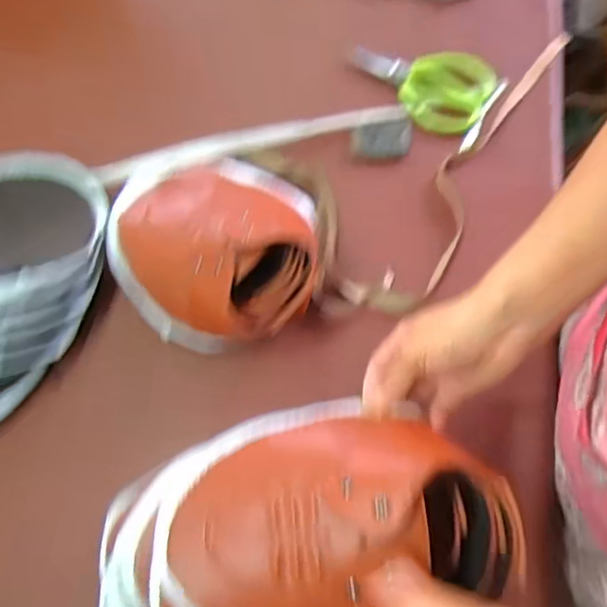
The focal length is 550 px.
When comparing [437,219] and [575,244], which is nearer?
[575,244]

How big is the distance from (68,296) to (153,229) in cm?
11.2

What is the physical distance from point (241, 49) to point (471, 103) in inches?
13.60

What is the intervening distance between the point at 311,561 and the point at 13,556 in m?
0.695

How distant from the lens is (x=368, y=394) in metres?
0.434

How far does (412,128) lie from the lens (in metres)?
0.672

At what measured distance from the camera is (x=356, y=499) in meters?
0.374

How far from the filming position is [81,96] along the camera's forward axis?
2.843 feet

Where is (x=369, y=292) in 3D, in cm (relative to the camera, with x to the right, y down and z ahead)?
(7.4, -1.2, 60.6)

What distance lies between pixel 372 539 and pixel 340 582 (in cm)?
4.0

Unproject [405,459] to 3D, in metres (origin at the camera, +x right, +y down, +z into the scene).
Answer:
(0.071, 0.109, 0.379)

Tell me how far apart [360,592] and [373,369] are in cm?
16.2

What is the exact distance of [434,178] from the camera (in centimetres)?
65.5

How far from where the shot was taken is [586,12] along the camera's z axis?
1.477 m

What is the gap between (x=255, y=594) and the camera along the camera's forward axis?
15.09 inches

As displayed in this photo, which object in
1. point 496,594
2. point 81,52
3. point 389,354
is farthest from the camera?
point 81,52

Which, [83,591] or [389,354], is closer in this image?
[389,354]

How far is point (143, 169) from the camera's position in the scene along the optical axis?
636 millimetres

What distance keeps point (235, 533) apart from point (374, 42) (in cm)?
69.8

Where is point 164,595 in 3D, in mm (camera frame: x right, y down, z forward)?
(-102, 215, 400)

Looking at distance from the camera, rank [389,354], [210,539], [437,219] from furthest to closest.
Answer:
1. [437,219]
2. [389,354]
3. [210,539]

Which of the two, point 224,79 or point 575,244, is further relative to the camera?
point 224,79

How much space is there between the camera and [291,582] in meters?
0.380
